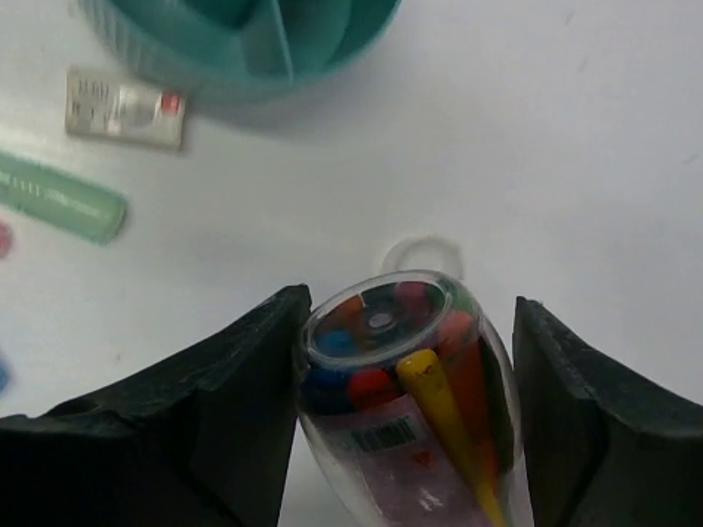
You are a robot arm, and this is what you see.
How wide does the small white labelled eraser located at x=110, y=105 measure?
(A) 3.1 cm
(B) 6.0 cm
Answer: (A) 3.1 cm
